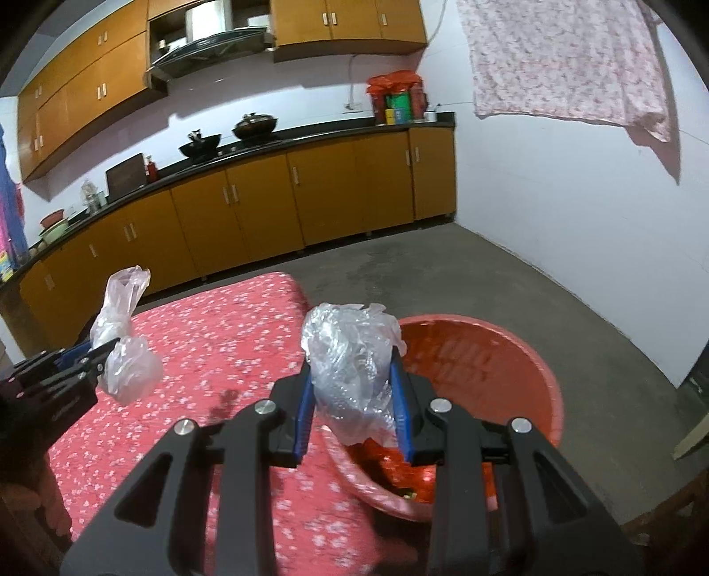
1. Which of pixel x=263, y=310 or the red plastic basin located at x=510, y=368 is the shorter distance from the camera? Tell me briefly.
The red plastic basin located at x=510, y=368, I think.
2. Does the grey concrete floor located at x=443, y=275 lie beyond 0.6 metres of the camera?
yes
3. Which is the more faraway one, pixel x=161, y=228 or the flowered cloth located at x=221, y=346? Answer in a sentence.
The farther one is pixel x=161, y=228.
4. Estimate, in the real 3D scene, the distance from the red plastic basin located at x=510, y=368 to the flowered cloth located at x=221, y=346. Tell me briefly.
Looks like 0.42 metres.
